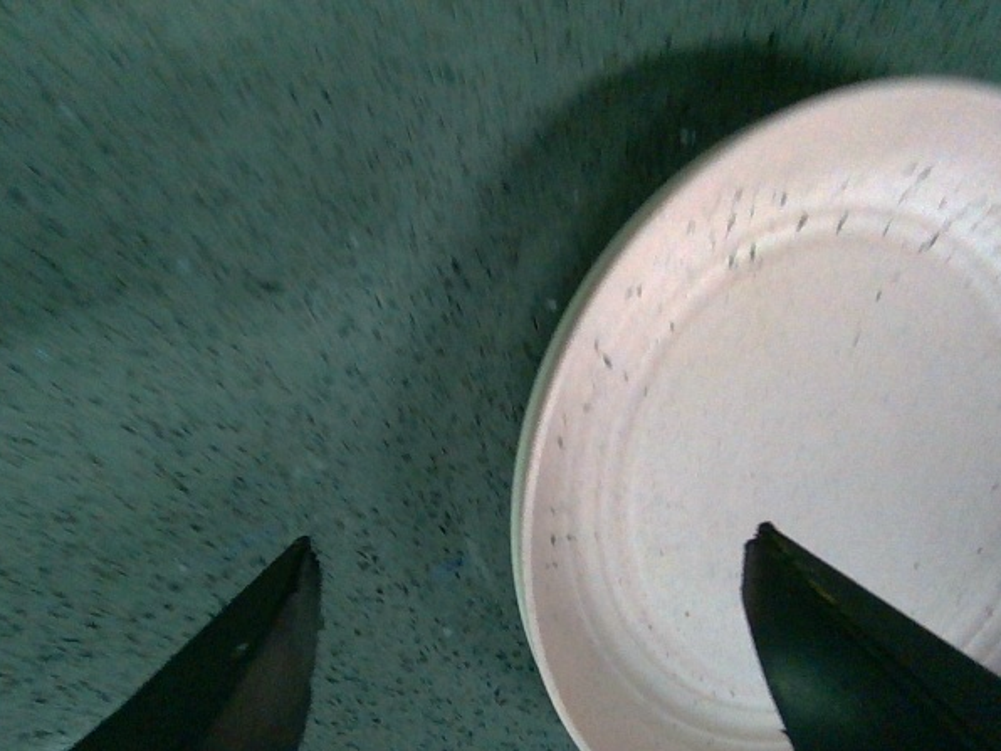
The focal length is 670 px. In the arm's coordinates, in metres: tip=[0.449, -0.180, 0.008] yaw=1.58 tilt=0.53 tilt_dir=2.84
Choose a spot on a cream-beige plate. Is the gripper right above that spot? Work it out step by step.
Cream-beige plate: at (776, 353)
Going straight down, the gripper lands at: (431, 477)
Error right in the image ~ 0.105 m
Error up in the image ~ 0.040 m
Image right, in the arm's axes = (cos(yaw), sin(yaw)) = (cos(1.58), sin(1.58)) = (-0.009, 1.000)
Image up, in the arm's axes = (-sin(yaw), cos(yaw)) = (-1.000, -0.009)
Move = error right * image right + error up * image up = 0.105 * (-0.009, 1.000) + 0.040 * (-1.000, -0.009) = (-0.041, 0.105) m
Target = tip + move = (0.449, -0.180) + (-0.041, 0.105) = (0.408, -0.075) m
Distance to move = sqrt((-0.041)**2 + 0.105**2) = 0.113 m
Lined up (within 0.02 m)? 0.113 >= 0.02, so no
